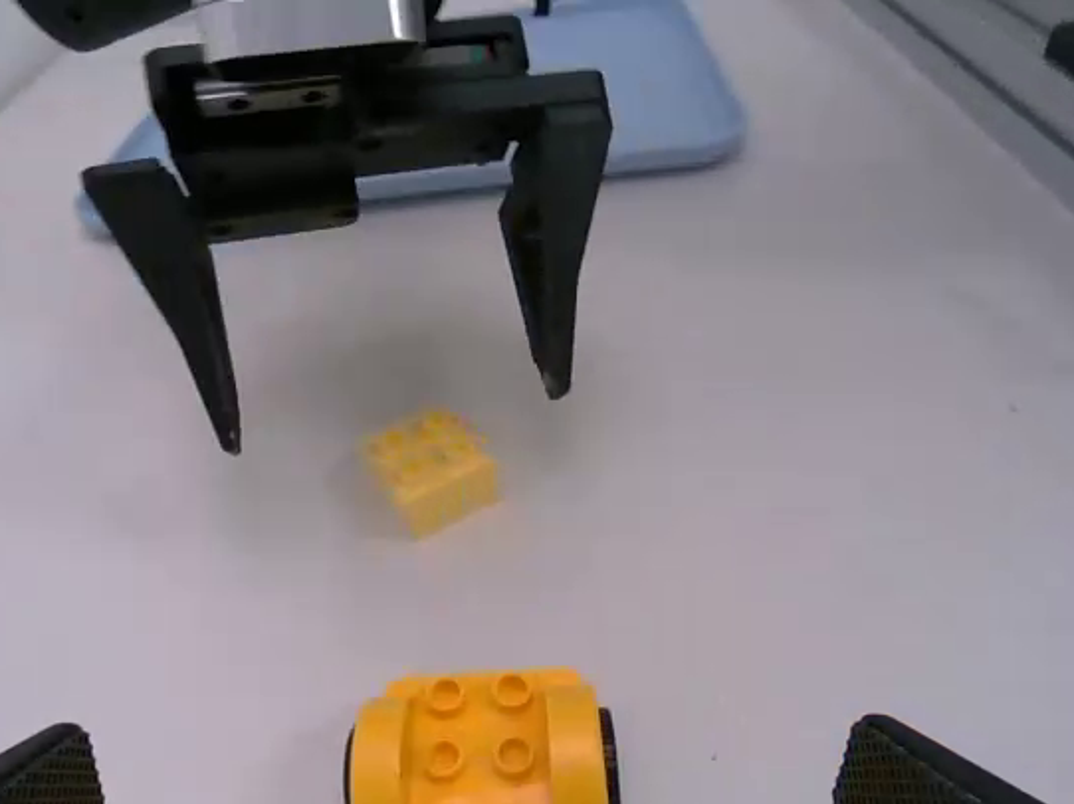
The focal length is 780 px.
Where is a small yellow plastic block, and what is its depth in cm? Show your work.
Pixel: (434, 470)
Endpoints: (387, 493), (482, 443)
Apparent size = sqrt((482 - 387)^2 + (493 - 443)^2) = 107 px
Real size ≈ 3.5 cm
Depth = focal length * real size / apparent size = 780 * 3.5 / 107 = 25.5 cm
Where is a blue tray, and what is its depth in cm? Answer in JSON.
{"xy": [672, 100], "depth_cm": 44.4}
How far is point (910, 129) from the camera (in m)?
0.401
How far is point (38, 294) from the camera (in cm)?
40.8
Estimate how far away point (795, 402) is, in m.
0.273
